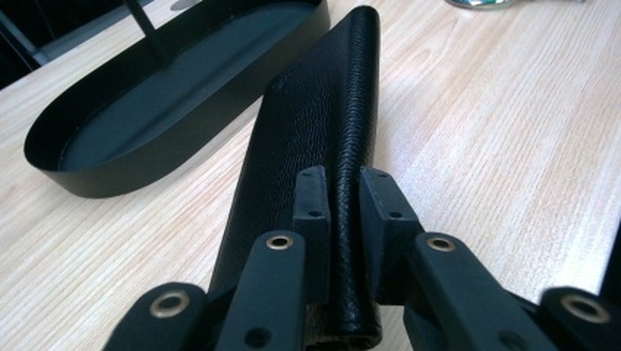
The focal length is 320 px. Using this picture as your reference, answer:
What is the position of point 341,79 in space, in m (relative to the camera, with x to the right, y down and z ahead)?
(0.017, -0.052, 0.173)

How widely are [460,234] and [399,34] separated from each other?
0.193m

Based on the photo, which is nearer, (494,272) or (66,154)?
(494,272)

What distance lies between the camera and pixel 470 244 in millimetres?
147

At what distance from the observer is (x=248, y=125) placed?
242mm

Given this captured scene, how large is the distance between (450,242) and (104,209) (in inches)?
9.02

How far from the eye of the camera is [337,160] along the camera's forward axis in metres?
0.133

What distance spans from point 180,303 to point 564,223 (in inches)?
6.43

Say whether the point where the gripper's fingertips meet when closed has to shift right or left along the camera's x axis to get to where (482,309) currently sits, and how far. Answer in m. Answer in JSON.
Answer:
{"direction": "right", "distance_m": 0.019}

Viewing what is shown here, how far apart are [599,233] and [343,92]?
0.431 feet

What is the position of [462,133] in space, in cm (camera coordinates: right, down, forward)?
(9.0, -2.5, 18.9)

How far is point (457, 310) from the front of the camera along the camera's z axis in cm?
5.2

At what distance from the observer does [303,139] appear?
0.543ft

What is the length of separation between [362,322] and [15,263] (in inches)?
9.53

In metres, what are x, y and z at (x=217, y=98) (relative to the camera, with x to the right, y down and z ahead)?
(-0.068, -0.056, 0.230)

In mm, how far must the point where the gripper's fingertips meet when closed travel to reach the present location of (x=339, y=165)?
18

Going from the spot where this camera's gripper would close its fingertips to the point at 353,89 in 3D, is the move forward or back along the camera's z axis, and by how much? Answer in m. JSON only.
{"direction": "forward", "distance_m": 0.050}

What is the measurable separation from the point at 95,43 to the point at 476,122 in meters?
0.490

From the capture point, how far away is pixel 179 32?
33.8 cm

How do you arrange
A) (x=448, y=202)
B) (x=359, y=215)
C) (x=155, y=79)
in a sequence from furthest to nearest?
(x=155, y=79) → (x=448, y=202) → (x=359, y=215)

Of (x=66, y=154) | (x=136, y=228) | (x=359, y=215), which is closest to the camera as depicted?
(x=359, y=215)

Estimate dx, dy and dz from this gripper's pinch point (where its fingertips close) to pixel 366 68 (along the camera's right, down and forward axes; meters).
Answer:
(0.021, -0.066, 0.058)

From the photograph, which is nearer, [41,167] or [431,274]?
[431,274]

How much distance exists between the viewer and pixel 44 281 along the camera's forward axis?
19.1 cm

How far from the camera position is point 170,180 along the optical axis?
223mm

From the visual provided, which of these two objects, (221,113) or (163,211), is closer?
(163,211)

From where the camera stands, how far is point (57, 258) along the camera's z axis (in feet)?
0.660
